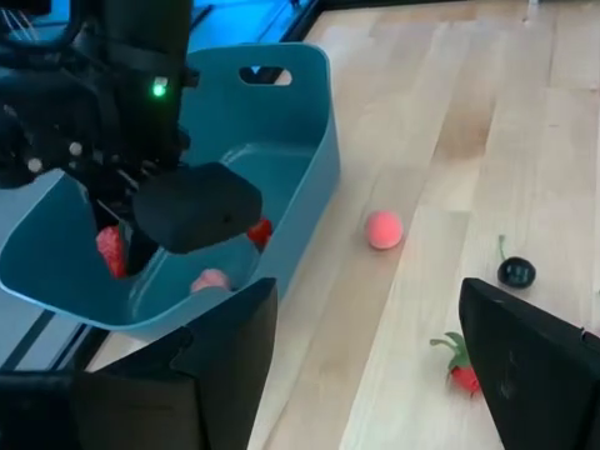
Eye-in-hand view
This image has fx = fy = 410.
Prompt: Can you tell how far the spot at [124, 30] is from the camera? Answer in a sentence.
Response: The camera sees the spot at [124, 30] at a depth of 0.212 m.

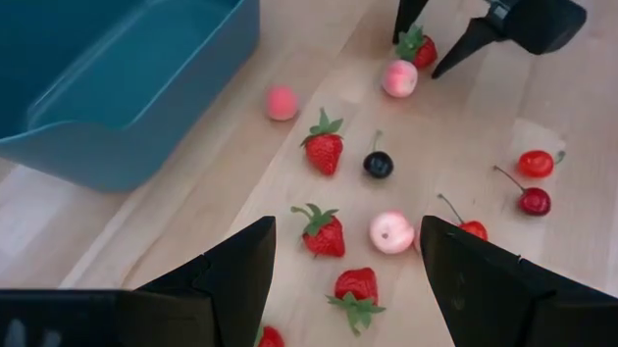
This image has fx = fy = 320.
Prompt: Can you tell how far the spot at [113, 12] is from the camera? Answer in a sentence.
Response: The camera sees the spot at [113, 12] at a depth of 0.349 m.

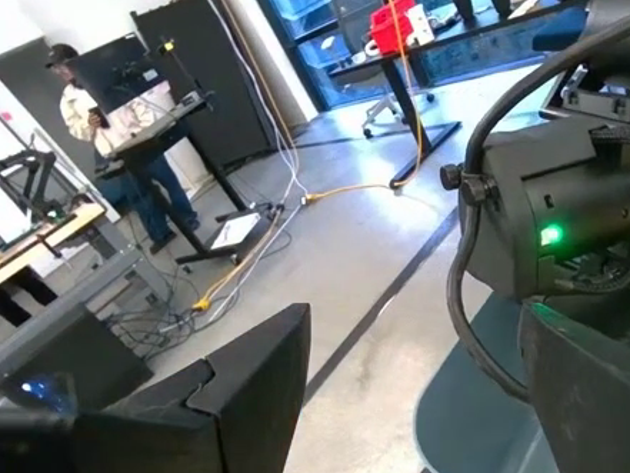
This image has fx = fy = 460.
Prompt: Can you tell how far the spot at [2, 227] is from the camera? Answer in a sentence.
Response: The camera sees the spot at [2, 227] at a depth of 2.952 m.

